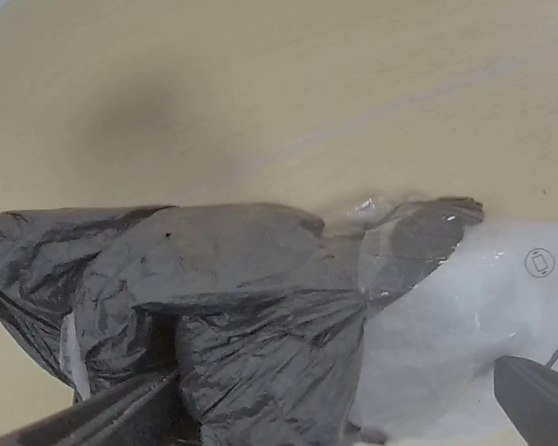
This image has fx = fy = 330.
The camera sees pixel (x=408, y=47) at a depth of 164 millimeters.
The distance from the camera to pixel (x=106, y=33) is 193 millimeters.
Looking through the camera, pixel (x=343, y=14) is about 173 millimeters away.
Pixel (x=106, y=33) and pixel (x=125, y=135) sit about 85 millimeters from each other.
The range from the camera to pixel (x=125, y=135) is 175 millimeters.
